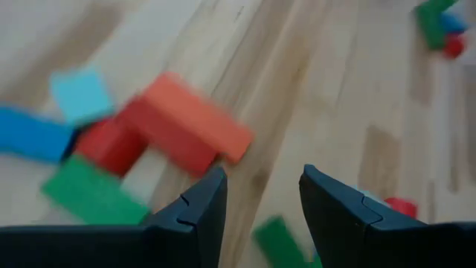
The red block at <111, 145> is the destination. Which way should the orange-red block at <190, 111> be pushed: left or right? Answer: Left.
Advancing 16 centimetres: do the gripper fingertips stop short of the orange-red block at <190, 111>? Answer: No.
